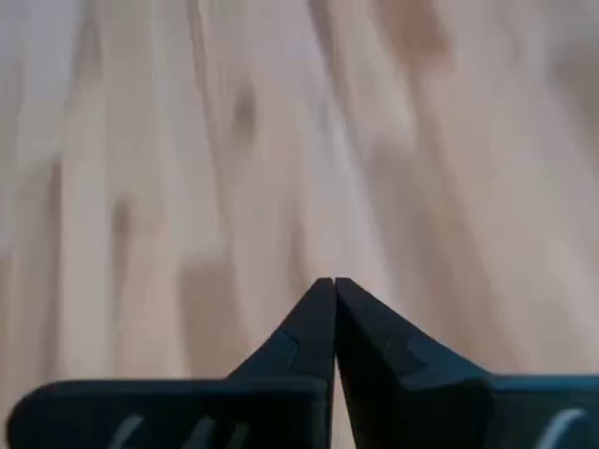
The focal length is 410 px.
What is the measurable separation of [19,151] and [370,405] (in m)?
0.36

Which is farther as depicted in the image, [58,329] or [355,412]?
[58,329]

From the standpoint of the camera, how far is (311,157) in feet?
0.88

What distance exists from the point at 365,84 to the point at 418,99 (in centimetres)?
3.8

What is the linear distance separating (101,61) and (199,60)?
0.09 meters

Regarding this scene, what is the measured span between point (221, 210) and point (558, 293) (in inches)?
7.98

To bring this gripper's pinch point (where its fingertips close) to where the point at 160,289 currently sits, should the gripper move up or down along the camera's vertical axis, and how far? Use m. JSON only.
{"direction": "down", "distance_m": 0.024}

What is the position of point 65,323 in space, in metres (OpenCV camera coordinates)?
(-0.158, 0.067, 0.270)

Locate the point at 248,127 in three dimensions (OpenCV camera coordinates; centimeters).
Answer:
(-3.6, -6.8, 28.5)

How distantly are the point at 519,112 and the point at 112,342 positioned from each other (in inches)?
11.54

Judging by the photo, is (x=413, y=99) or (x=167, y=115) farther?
(x=167, y=115)

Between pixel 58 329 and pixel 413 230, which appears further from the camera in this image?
pixel 58 329

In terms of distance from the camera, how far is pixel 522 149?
23.8 cm

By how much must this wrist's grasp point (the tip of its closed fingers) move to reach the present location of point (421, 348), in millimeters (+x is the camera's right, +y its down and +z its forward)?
(10, 2, -42)

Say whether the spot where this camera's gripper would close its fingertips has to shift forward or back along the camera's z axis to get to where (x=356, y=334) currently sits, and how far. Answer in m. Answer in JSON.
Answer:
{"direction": "back", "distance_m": 0.032}

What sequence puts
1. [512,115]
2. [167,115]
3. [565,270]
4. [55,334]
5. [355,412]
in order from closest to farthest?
[355,412], [565,270], [512,115], [55,334], [167,115]

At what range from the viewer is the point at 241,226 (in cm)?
26.3

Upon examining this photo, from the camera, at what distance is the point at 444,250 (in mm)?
231

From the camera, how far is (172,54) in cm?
32.2

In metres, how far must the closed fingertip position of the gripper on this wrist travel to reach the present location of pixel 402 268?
0.13

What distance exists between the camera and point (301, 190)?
10.30 inches

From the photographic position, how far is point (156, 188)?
28.6 centimetres

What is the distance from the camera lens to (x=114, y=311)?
0.27 m

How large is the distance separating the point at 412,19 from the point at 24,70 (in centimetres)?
33.2

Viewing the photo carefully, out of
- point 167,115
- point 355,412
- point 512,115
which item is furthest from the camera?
point 167,115

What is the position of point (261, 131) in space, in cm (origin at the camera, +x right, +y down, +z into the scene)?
(-2.6, -6.5, 28.2)

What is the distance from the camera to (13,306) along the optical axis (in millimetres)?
283
